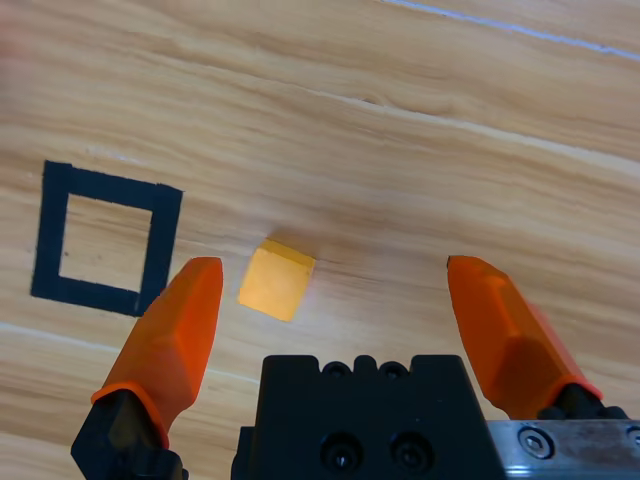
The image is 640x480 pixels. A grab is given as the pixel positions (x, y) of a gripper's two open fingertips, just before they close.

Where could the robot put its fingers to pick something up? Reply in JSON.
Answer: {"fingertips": [[239, 259], [319, 290]]}

